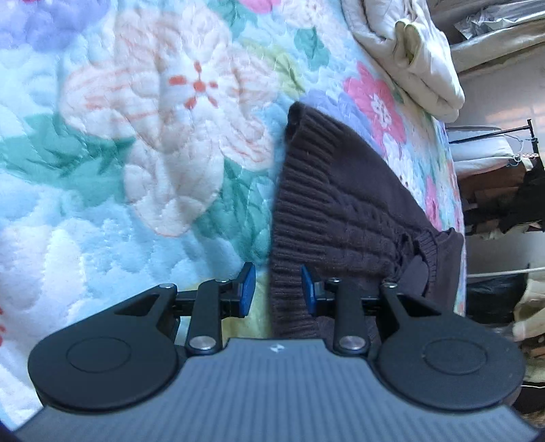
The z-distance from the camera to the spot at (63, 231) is 8 centimeters.
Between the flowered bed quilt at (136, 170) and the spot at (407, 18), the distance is 43 centimeters.
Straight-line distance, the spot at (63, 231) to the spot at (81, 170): 3 centimeters.
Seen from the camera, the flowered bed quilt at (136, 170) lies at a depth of 11 centimeters.
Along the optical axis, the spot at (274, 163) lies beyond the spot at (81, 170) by 8 centimeters.
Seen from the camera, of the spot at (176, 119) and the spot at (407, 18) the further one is the spot at (407, 18).
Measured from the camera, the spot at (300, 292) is 16 centimeters away.
